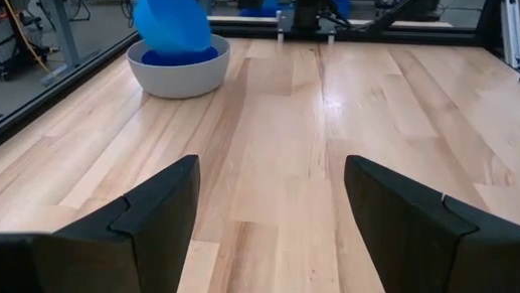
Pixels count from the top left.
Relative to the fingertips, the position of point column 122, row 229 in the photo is lower.
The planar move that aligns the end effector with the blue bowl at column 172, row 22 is 12cm left and 2cm up.
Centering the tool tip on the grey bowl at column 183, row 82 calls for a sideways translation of 10cm left.
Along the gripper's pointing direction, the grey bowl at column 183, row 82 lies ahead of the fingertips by 36cm.
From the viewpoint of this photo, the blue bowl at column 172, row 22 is 47cm away.
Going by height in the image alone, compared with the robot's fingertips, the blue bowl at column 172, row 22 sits higher.
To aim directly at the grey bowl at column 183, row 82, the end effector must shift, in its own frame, down.
